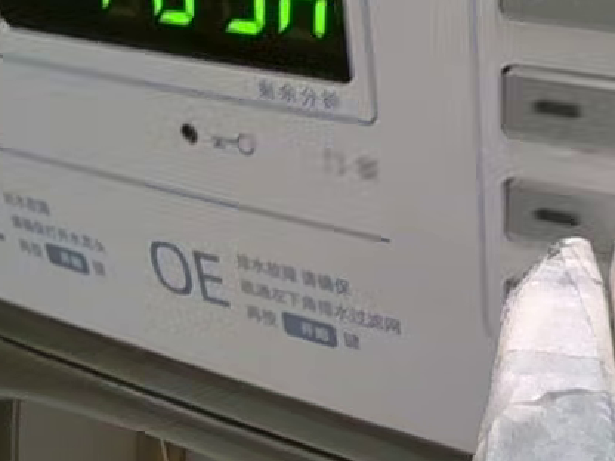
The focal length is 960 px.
Which one is more distant from the lens: point <290, 101> or point <24, 256>? Answer in JSON.
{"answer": "point <24, 256>"}
which is deeper point <145, 318> or point <278, 282>
Answer in JSON.
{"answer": "point <145, 318>"}
camera to point <524, 395> longer than camera to point <80, 96>? Answer in JSON.
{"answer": false}
What's the distance to point <5, 5> from the camera position in millimetres? Answer in JSON.
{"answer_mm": 190}
